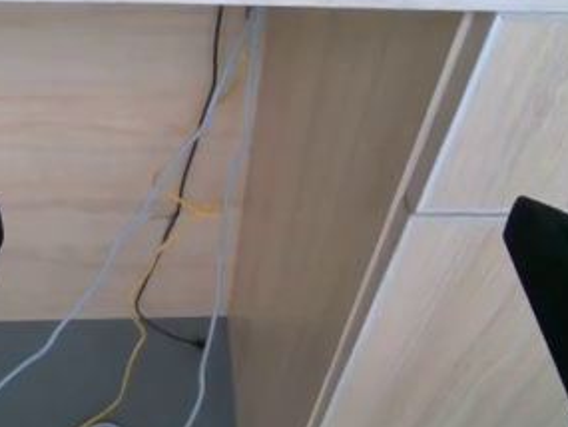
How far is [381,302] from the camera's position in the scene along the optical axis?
0.463 metres

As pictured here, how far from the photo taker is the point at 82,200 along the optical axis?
0.991 meters

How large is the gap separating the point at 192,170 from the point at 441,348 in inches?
21.53

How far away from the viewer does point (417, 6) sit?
311 mm

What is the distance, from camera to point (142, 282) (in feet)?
3.749

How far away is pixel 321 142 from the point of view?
57.3 cm

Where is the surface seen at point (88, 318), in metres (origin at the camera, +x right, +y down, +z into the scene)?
(-0.367, 0.199, 1.192)

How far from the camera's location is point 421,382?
54.7 cm

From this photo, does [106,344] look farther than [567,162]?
Yes

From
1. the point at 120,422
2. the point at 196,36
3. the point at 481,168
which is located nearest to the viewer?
the point at 481,168

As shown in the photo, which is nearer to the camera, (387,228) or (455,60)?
(455,60)

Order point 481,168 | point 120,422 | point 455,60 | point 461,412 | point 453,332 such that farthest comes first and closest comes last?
point 120,422 > point 461,412 > point 453,332 > point 481,168 > point 455,60

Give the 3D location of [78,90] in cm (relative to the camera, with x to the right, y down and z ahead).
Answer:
(-27.2, -16.1, 85.2)

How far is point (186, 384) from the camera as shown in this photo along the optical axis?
113.9 centimetres

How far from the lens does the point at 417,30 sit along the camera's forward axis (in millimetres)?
375

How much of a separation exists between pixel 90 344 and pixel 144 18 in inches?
24.60

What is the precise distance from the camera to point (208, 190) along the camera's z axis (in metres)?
1.002

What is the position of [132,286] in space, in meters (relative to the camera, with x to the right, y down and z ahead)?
(-0.272, 0.132, 1.147)

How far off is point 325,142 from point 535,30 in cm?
24.7

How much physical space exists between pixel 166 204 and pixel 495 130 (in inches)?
27.85

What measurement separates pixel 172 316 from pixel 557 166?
0.921 m

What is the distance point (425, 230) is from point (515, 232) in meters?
0.285

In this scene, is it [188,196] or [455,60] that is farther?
[188,196]
